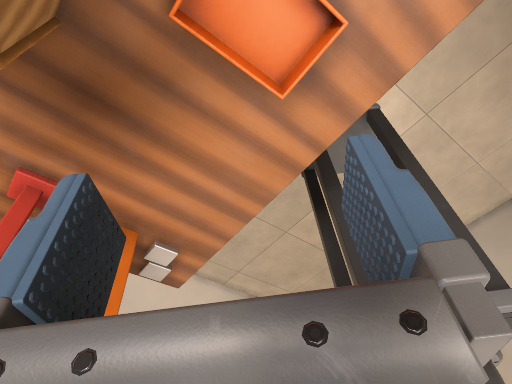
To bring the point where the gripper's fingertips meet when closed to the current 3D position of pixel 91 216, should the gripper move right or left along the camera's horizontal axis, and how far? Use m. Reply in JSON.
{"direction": "left", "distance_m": 0.047}

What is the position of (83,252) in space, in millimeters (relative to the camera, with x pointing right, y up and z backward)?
(-58, -20, -110)

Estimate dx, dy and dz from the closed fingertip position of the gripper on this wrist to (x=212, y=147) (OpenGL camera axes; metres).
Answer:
(-0.029, 0.042, -0.180)

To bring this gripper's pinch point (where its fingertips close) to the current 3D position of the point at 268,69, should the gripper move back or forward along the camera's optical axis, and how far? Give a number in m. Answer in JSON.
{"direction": "forward", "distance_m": 0.130}

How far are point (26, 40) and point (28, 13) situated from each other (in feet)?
0.063

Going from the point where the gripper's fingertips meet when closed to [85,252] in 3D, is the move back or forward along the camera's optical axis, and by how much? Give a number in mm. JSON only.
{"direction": "back", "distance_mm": 20}

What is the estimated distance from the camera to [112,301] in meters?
0.312

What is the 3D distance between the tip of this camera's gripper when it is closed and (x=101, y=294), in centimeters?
5.8

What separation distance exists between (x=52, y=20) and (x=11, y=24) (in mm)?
66

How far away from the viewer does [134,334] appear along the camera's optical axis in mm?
64

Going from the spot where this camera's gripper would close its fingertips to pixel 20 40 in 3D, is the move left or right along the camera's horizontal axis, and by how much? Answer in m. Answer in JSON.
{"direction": "left", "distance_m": 0.122}

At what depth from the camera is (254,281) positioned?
189.6 cm

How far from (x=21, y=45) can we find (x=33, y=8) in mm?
21

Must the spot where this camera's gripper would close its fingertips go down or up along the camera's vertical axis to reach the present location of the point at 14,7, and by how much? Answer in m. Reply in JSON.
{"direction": "up", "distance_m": 0.088}

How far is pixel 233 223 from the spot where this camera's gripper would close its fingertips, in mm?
256

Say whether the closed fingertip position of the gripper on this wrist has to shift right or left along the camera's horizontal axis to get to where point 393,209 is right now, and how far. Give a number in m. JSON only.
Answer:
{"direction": "right", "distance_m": 0.050}

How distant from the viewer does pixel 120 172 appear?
12.73 inches

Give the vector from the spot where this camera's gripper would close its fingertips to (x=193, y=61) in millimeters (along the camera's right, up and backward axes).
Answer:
(-37, 102, -126)

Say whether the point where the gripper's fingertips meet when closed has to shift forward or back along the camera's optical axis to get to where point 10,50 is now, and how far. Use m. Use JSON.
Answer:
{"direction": "forward", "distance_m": 0.045}

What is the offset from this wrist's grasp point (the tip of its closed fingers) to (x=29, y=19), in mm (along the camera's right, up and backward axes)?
(-113, 96, -51)
